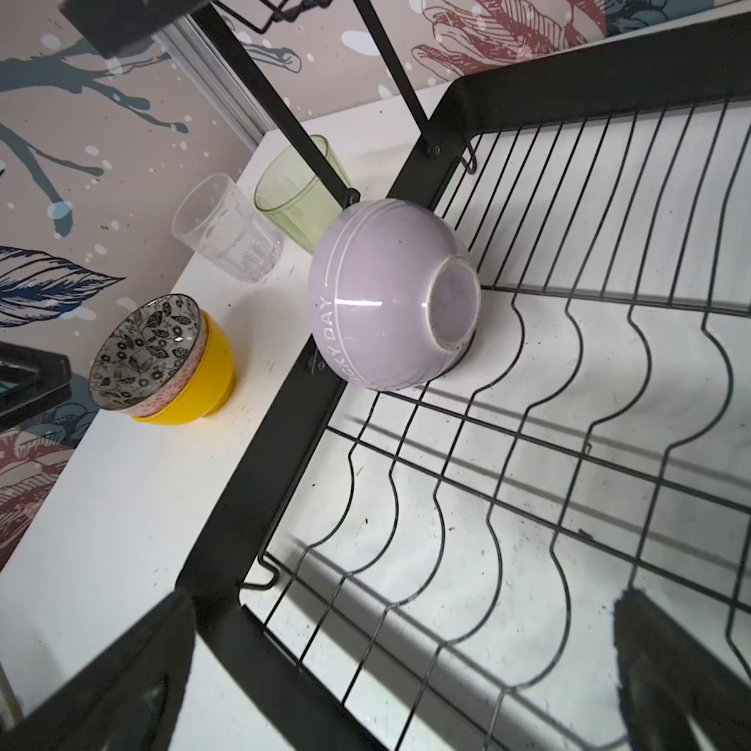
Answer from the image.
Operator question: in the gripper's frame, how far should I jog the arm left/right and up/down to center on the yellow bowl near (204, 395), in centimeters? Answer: It's 17.8 cm left and 10.4 cm down.
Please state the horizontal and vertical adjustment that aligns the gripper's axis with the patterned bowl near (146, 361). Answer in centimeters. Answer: Shift 25.6 cm left and 9.7 cm down.
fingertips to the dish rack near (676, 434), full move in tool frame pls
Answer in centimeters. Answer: In the end effector's own frame, reaching the dish rack near (676, 434) takes a move of 13.7 cm right, 3.4 cm down and 11.1 cm forward.
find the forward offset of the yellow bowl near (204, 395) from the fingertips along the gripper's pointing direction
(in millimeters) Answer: 272 mm from the fingertips.
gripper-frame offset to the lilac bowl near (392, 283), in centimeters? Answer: You'd move 0.4 cm left, 2.7 cm up and 14.9 cm forward.
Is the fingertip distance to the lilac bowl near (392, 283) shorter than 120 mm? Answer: No.
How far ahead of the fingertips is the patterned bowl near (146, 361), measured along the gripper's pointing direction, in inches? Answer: 12.7 in ahead.
